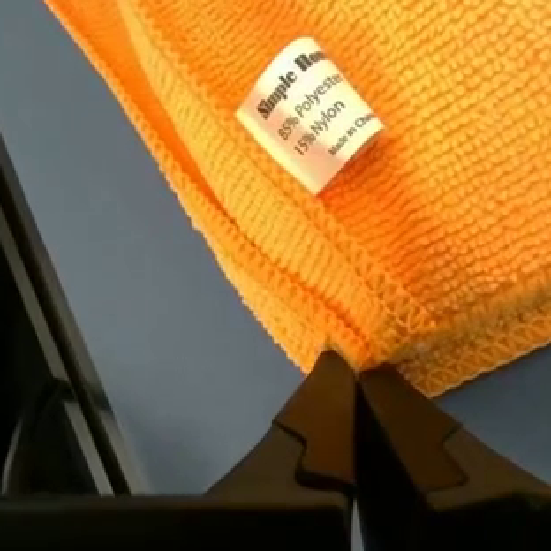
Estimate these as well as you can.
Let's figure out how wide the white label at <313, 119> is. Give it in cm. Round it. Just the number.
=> 2
